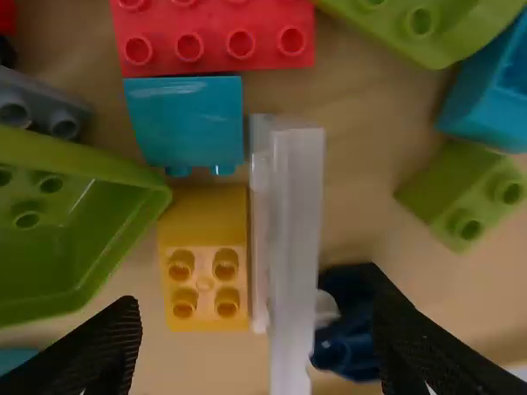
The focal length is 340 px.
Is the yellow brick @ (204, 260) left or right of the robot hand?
left

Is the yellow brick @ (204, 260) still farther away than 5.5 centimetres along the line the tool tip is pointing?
no

